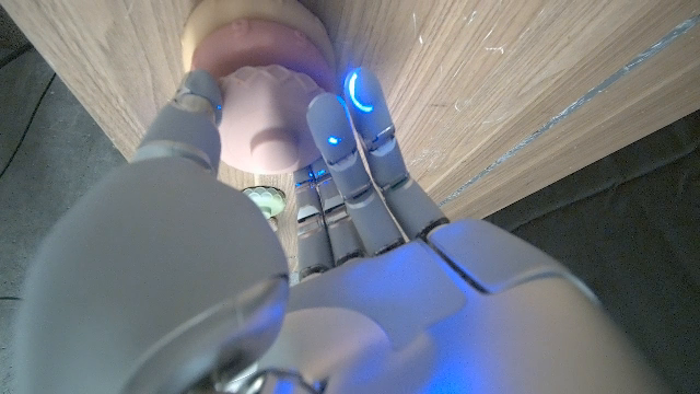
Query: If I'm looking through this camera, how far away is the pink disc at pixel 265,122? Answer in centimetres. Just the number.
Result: 12.2
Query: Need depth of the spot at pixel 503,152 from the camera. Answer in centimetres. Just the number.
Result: 35.2
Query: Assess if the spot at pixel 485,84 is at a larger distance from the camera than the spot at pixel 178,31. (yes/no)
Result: Yes
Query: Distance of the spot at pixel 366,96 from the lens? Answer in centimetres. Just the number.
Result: 10.3
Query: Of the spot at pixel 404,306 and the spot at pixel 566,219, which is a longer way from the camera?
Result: spot at pixel 566,219
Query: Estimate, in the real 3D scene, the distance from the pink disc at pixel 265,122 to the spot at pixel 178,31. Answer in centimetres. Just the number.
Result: 7.6
